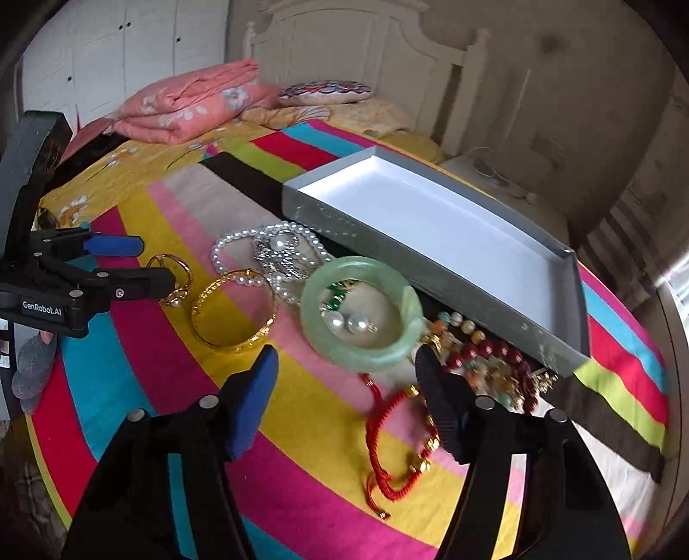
In terms of distance to the camera, between the surface at (456, 238) and the surface at (519, 161) the larger belongs to the surface at (519, 161).
Seen from the camera, the surface at (202, 228) lies at a depth of 0.217 metres.
Seen from the camera, the surface at (504, 372) lies at a depth of 0.147 metres.
Measured from the camera, the surface at (535, 331) is 0.151 metres away.
Comparing the surface at (438, 99) with the surface at (528, 409), the object at greater depth is the surface at (438, 99).
The estimated distance from the surface at (456, 238) to the surface at (202, 228) is 0.247 metres.
The Euclidean distance from the surface at (438, 99) to the surface at (519, 161) measures 0.399 metres.
